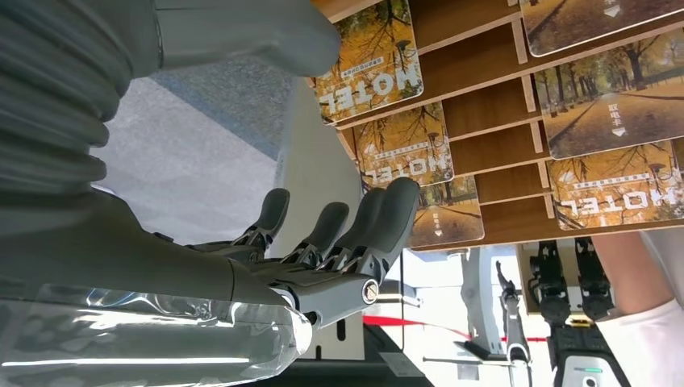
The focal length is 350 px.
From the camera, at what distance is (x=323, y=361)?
1.599ft

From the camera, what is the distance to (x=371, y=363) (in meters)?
0.536

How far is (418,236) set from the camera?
0.562ft

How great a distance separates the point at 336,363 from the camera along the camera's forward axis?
501mm
